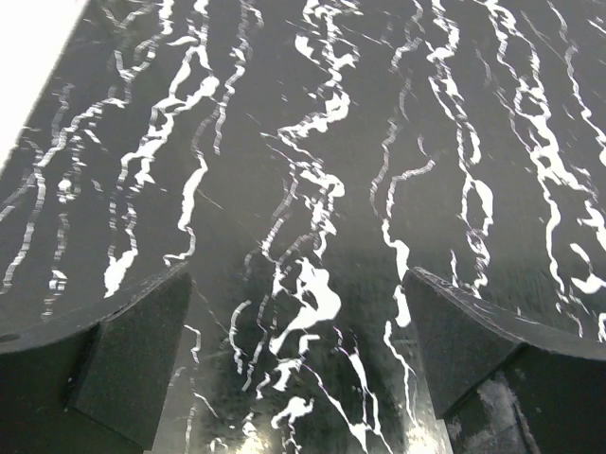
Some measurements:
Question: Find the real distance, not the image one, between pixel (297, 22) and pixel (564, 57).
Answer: 22.5 cm

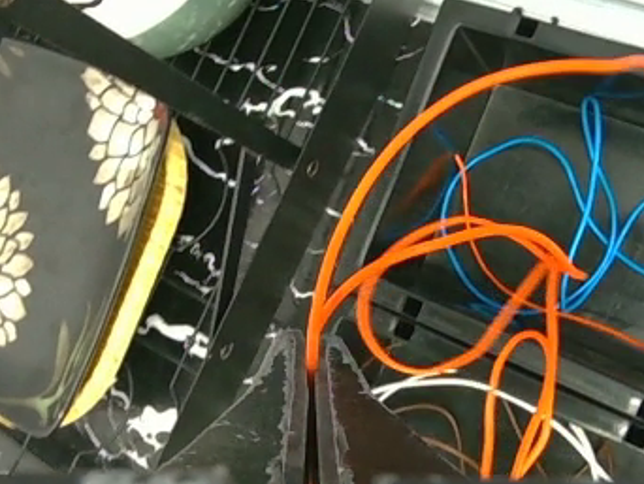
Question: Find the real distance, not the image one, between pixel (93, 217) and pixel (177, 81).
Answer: 17.8 cm

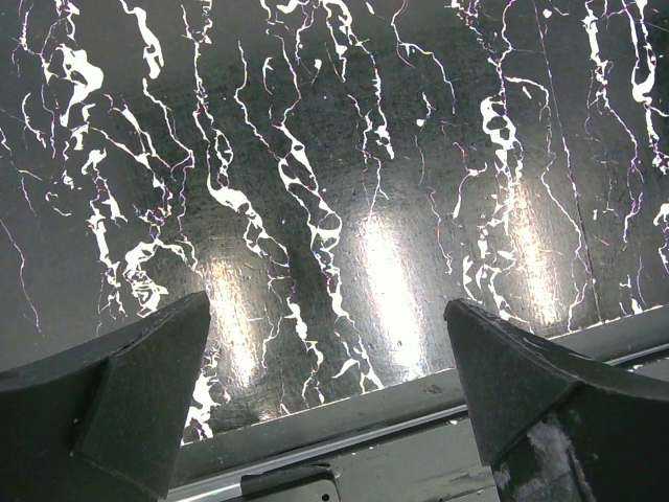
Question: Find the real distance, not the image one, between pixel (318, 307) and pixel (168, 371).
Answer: 20.9 cm

